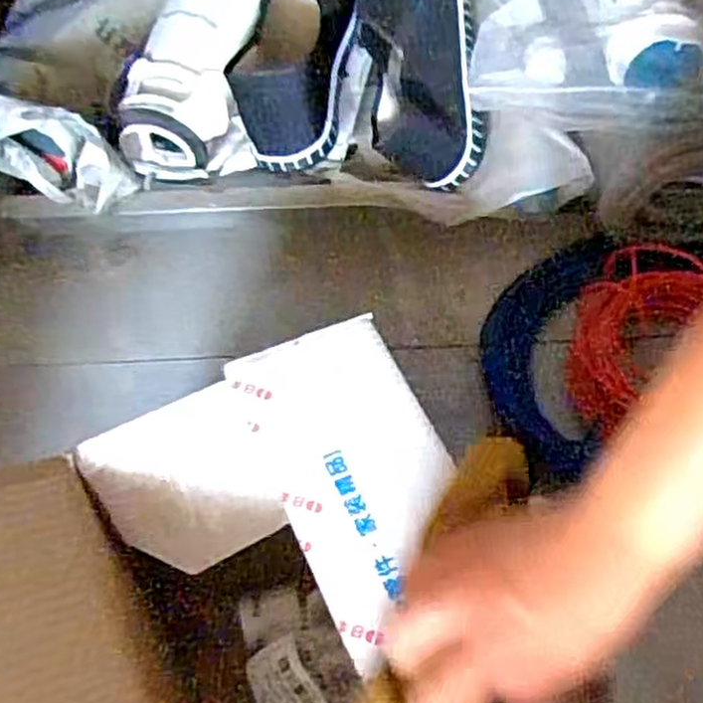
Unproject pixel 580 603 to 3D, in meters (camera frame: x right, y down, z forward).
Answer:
(0.103, 0.114, 0.337)

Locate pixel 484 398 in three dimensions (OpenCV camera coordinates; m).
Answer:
(0.117, 0.041, 0.665)

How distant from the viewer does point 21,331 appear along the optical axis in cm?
71.4

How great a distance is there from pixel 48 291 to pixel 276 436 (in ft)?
1.165

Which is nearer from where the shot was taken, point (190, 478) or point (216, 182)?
point (190, 478)

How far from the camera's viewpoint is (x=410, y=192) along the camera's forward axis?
67.9 centimetres

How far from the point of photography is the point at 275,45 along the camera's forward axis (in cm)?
66.6

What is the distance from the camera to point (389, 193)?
685mm

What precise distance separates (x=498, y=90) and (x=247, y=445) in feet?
1.087

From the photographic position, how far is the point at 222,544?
19.52 inches

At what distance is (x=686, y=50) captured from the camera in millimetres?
592

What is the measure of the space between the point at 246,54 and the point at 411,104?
143mm

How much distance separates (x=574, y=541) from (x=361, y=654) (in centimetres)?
13.3

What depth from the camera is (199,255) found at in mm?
751

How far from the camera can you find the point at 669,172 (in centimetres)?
61.5

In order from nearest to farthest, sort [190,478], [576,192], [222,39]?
[190,478], [576,192], [222,39]

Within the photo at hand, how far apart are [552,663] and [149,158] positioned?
0.538 meters

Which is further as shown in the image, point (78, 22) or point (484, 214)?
point (78, 22)

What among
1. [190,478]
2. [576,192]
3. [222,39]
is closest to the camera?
[190,478]

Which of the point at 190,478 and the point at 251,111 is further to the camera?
the point at 251,111

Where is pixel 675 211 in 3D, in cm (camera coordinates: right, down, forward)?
(27.7, -12.0, 63.6)

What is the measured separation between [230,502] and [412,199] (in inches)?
12.58

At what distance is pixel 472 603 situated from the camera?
348 mm
